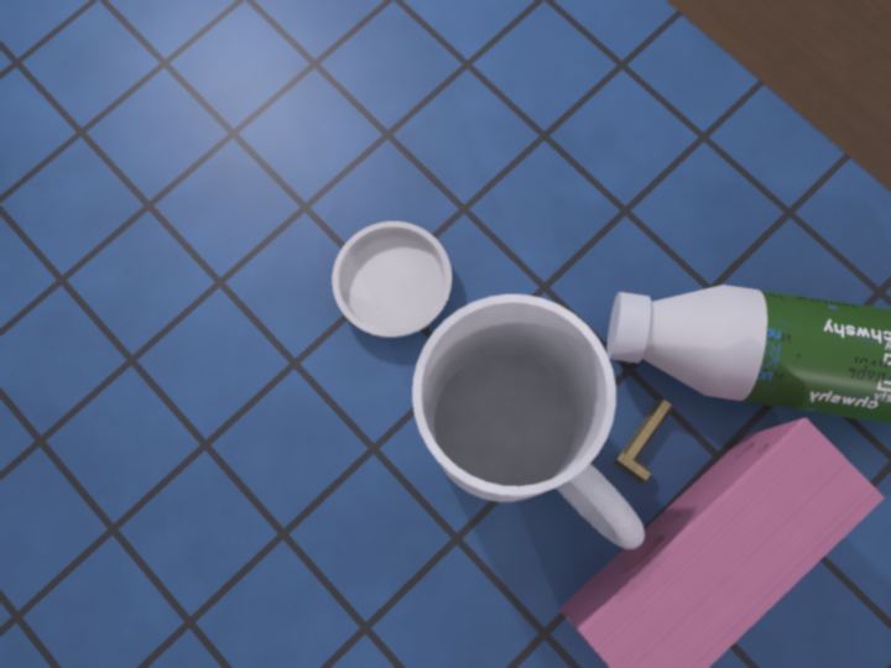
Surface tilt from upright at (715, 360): 49°
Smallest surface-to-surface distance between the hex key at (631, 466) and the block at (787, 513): 0.015 m
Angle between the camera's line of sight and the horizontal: 77°
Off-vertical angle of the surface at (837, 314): 56°
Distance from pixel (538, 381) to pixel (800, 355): 0.112 m
